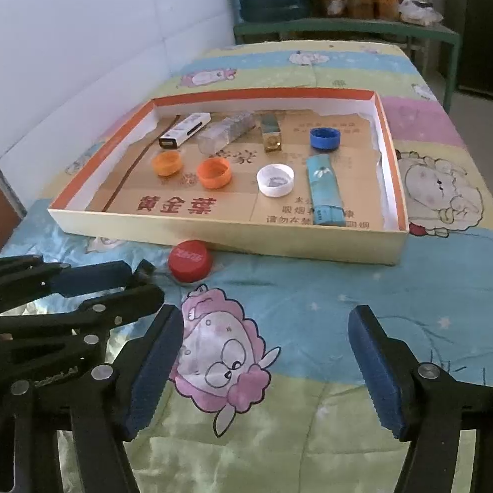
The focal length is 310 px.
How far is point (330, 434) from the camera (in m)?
0.129
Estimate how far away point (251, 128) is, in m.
0.336
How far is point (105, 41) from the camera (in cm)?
38.3
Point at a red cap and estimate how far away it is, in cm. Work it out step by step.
Location: (190, 261)
Edge pixels: (170, 271), (210, 251)
Size in the image = √((210 - 170)² + (271 - 251)²) = 45 px
Real size ≈ 3.1 cm
Distance from the camera = focal length × real size / size in the image = 310 × 3.1 / 45 = 21.4 cm
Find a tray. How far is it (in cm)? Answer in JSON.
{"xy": [392, 188], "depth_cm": 22.3}
